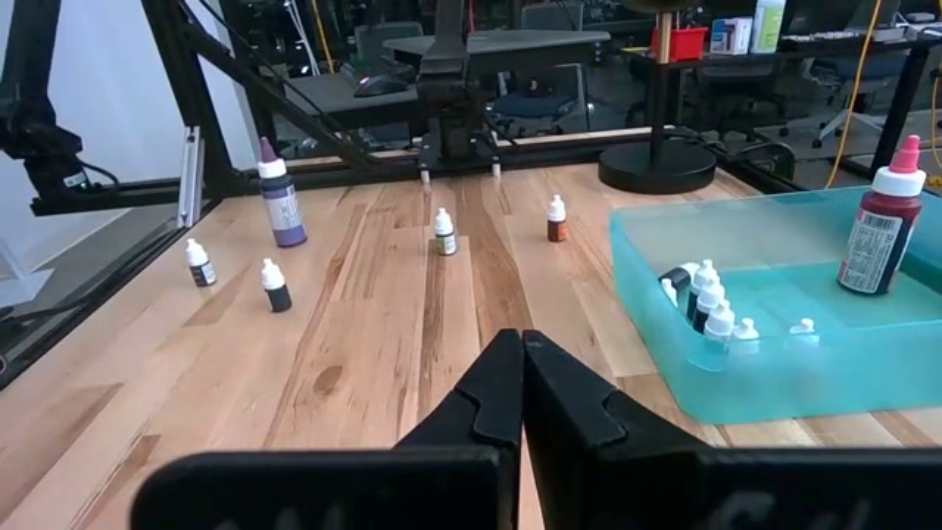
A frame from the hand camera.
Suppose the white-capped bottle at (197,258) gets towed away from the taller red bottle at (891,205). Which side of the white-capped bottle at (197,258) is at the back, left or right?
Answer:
right
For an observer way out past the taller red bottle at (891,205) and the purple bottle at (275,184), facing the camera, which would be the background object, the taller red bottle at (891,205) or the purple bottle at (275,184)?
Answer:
the taller red bottle
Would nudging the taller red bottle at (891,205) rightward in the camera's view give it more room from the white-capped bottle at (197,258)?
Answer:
yes
